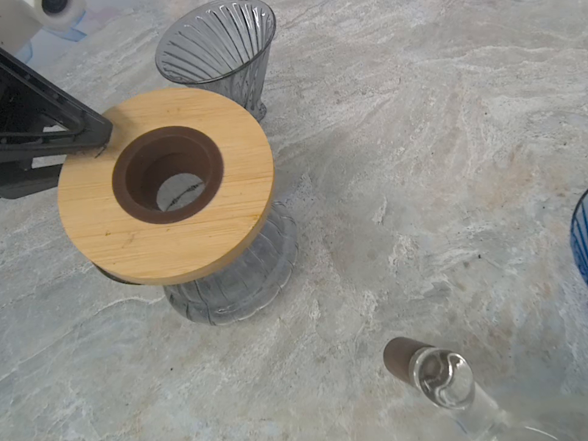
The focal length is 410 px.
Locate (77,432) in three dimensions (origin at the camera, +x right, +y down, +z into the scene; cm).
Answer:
(-14.9, 14.0, 30.9)

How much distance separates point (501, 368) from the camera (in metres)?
0.244

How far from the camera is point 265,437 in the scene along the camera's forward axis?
26.8 cm

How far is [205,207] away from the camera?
24.0cm

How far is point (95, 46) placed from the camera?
0.598m

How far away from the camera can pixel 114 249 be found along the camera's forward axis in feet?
0.793

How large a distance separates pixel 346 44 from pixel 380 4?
7.5cm

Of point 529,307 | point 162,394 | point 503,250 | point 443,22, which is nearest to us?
point 529,307

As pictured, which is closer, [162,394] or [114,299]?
[162,394]

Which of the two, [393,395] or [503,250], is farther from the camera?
[503,250]

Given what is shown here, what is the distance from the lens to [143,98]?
283 millimetres

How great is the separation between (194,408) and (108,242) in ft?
0.410

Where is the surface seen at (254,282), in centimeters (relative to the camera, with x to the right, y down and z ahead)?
(-2.6, 4.1, 28.8)

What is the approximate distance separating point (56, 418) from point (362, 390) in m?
0.222

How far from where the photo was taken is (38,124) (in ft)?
0.916

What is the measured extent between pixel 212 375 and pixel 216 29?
0.295 metres

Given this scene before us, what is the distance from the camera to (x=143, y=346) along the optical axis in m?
0.331

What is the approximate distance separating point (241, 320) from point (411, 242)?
141 mm

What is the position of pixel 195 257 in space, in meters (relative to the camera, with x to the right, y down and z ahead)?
(-0.050, 0.019, 0.225)

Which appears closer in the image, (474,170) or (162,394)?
(162,394)

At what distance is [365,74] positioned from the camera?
16.81 inches

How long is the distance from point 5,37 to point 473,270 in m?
0.335

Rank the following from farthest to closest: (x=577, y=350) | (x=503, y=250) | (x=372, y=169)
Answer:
(x=372, y=169) > (x=503, y=250) > (x=577, y=350)
